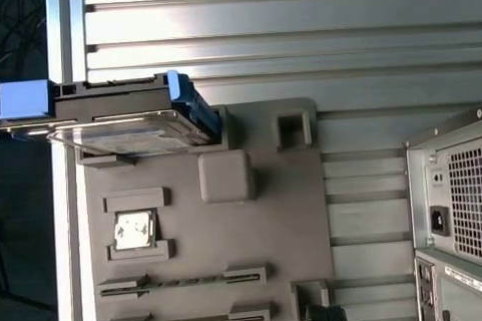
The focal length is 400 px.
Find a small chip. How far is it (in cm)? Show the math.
Pixel: (134, 230)
Edge pixels: (114, 230), (154, 230)
Span in the image = 154 - 114 = 40 px
Real span ≈ 3.5 cm
Depth = focal length · real span / span in the image = 400 · 3.5 / 40 = 35.0 cm
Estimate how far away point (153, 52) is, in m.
0.376
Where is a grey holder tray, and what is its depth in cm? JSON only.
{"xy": [282, 217], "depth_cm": 36.4}
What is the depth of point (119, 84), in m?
0.220
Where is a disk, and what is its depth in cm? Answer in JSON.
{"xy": [130, 119], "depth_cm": 22.5}
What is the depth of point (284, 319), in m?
0.358
